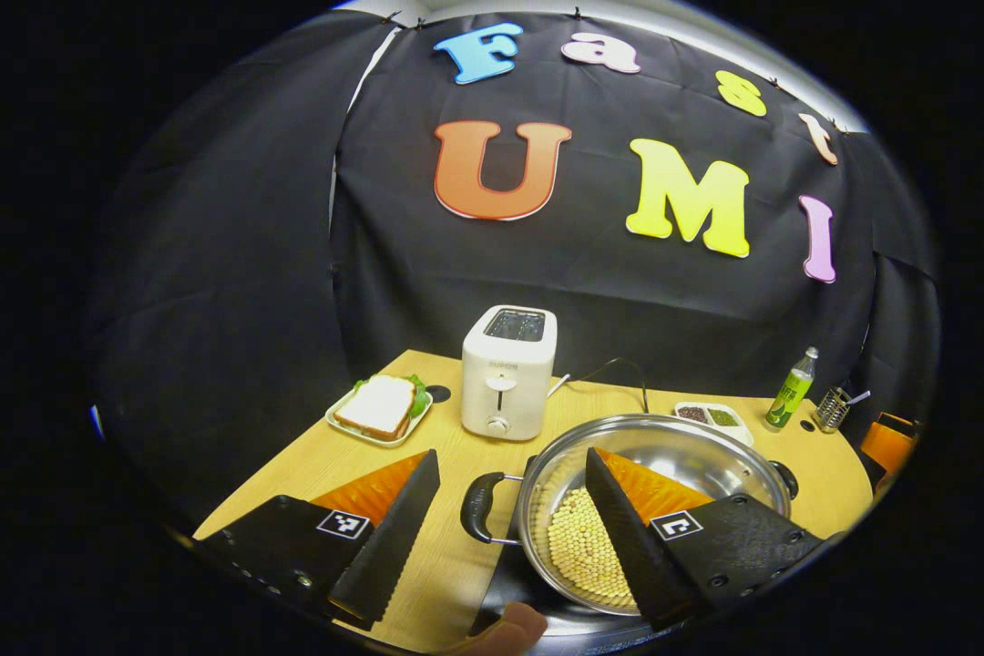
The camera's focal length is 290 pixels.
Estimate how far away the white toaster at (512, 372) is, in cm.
35.2
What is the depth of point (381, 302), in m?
0.645
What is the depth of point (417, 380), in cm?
43.2
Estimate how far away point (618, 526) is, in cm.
8.5
